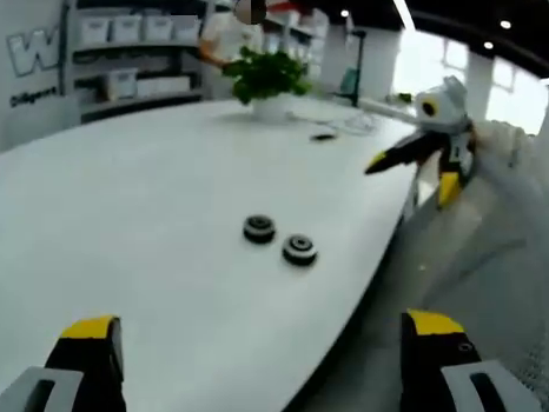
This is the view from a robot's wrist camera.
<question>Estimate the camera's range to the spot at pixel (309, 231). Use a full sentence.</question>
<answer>The spot at pixel (309, 231) sits 35.6 cm from the camera.</answer>
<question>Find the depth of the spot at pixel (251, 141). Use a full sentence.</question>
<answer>Relative to the camera, the spot at pixel (251, 141) sits at a depth of 70.7 cm.</answer>
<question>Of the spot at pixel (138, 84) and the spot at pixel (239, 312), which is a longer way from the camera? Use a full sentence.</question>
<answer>Comparing the spot at pixel (138, 84) with the spot at pixel (239, 312), the object at greater depth is the spot at pixel (138, 84).</answer>
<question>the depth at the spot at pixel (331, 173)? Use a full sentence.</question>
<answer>The image puts the spot at pixel (331, 173) at a depth of 55.7 cm.</answer>
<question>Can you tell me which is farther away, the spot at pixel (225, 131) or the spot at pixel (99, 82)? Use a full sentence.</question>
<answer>In this photo, of the spot at pixel (225, 131) and the spot at pixel (99, 82), the more distant one is the spot at pixel (99, 82).</answer>
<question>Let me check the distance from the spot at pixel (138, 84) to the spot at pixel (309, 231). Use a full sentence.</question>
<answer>Between the spot at pixel (138, 84) and the spot at pixel (309, 231), the distance is 252.9 cm.</answer>
